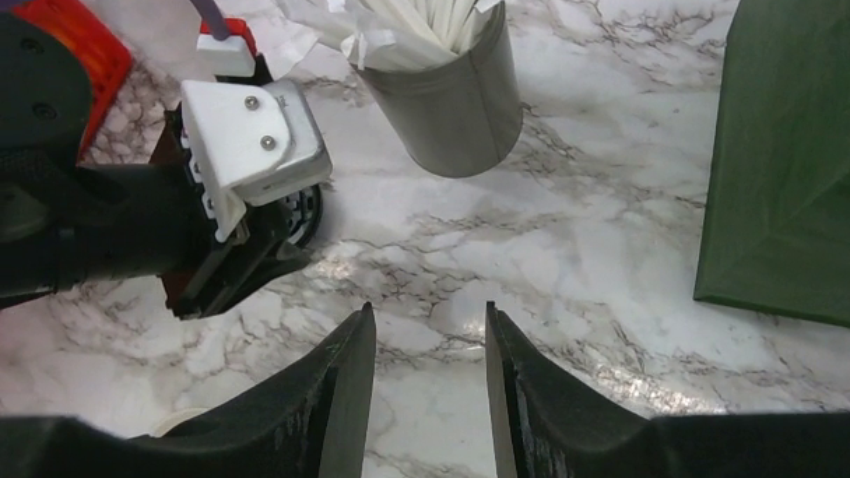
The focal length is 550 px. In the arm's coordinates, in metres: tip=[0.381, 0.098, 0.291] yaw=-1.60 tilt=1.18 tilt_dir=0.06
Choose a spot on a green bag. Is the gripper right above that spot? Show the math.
Green bag: pixel (800, 213)
Going straight down, the gripper lands at: (516, 382)
Error right in the image ≈ 0.130 m
Error up in the image ≈ 0.049 m
Image right, in the arm's axes = (cos(yaw), sin(yaw)) = (cos(-1.60), sin(-1.60)) = (-0.029, -1.000)
Image up, in the arm's axes = (-sin(yaw), cos(yaw)) = (1.000, -0.029)
Move = error right × image right + error up × image up = 0.130 × (-0.029, -1.000) + 0.049 × (1.000, -0.029) = (0.045, -0.131) m
Target = tip + move = (0.381, 0.098) + (0.045, -0.131) = (0.426, -0.033) m
Distance to move = √(0.045² + (-0.131)²) = 0.139 m
Lined up (within 0.02 m)? 0.139 ≥ 0.02, so no
